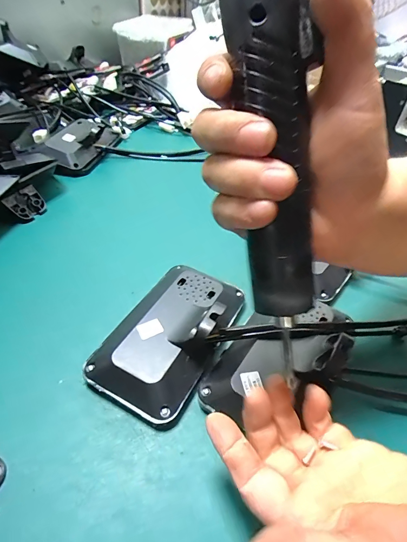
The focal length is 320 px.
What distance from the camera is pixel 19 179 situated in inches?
16.96

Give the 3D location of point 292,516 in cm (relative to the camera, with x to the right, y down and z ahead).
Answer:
(4.4, 12.1, 16.0)

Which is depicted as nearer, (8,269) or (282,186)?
(282,186)

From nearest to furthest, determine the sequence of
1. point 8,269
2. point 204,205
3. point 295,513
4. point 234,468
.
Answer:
1. point 295,513
2. point 234,468
3. point 8,269
4. point 204,205

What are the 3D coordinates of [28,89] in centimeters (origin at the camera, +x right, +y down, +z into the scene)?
(-38.8, -40.3, 72.0)

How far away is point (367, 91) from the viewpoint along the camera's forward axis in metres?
0.142

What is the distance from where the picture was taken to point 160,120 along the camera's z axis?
699 mm

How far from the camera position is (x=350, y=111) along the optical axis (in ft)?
0.475

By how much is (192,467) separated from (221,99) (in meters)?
0.240

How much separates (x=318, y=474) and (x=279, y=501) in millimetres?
27

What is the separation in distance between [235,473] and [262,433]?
0.027 metres

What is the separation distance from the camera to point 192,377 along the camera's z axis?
27.3 cm

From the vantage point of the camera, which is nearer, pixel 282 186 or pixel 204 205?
pixel 282 186

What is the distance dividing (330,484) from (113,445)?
15.6 centimetres

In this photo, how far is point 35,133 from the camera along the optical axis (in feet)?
1.914

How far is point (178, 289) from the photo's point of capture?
328 mm

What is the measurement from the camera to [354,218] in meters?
0.169

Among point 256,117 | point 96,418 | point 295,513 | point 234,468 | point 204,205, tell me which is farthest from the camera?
point 204,205

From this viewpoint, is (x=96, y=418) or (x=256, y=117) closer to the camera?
(x=256, y=117)

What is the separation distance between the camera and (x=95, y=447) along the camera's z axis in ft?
0.806

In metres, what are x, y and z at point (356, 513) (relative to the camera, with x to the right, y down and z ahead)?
(0.068, 0.108, 0.144)

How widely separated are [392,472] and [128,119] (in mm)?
742

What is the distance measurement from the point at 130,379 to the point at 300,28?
0.247m
